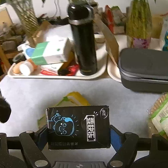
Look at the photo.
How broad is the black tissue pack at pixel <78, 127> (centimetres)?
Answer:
4 centimetres
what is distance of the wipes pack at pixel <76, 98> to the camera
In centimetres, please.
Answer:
34 centimetres
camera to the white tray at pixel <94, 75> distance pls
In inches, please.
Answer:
16 inches
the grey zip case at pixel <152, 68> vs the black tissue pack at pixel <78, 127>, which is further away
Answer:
The grey zip case
